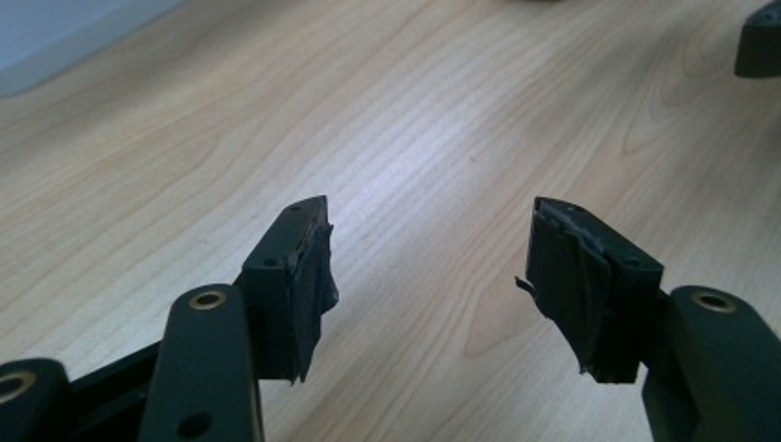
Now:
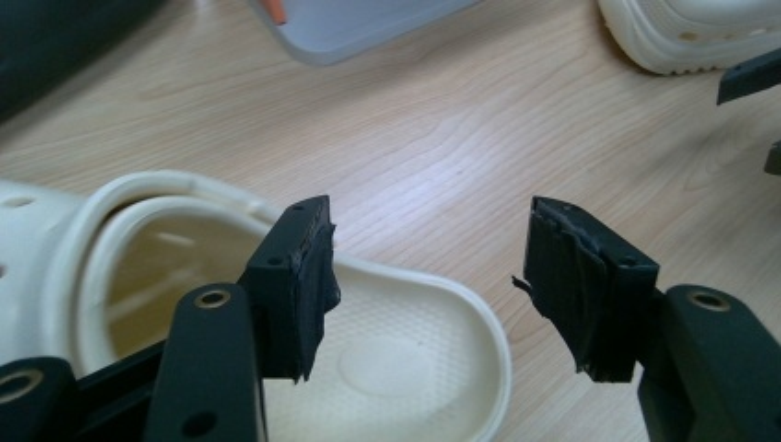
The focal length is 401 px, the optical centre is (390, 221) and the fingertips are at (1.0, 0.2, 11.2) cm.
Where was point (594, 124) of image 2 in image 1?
[474, 86]
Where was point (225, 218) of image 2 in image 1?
out of view
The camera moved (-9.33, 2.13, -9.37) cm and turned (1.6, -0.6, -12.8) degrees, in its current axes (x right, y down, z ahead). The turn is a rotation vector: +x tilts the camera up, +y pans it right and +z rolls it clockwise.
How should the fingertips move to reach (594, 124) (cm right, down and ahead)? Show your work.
Match in image 1: (474, 86)
Lens distortion: small
Without the rotation = (474, 86) rotated by (-1.6, 0.6, 12.8) degrees = (504, 120)
Parallax in x = 504 - 594 = -90 px
Pixels from centre = 504 - 390 = 114 px
Depth = (focal length * move right - pixels from centre * move ahead) / parallax = (401 * (-9.33) - 114 * (-9.37)) / (-90) = (-3741.33 - (-1068.18)) / (-90) = -2673.15 / (-90) = 29.7 cm
Right of the camera = (x - centre x) * depth / focal length = (594 - 390) * 29.7 / 401 = 15.1 cm
Down from the camera = (y - centre y) * depth / focal length = (124 - 221) * 29.7 / 401 = -7.2 cm
Offset = (right, down, depth) - fingertips = (15.1, -7.2, 29.7) - (1.0, 0.2, 11.2) = (14.1, -7.4, 18.5) cm
Between the fingers? no
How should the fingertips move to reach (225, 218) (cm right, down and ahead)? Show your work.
Match in image 1: out of view, so can't triangulate
Depth: about 12.8 cm
Right of the camera = (x - centre x) * depth / focal length = (225 - 390) * 12.8 / 401 = -5.3 cm
Down from the camera = (y - centre y) * depth / focal length = (218 - 221) * 12.8 / 401 = -0.1 cm
Offset = (right, down, depth) - fingertips = (-5.3, -0.1, 12.8) - (1.0, 0.2, 11.2) = (-6.3, -0.3, 1.6) cm
Between the fingers? no
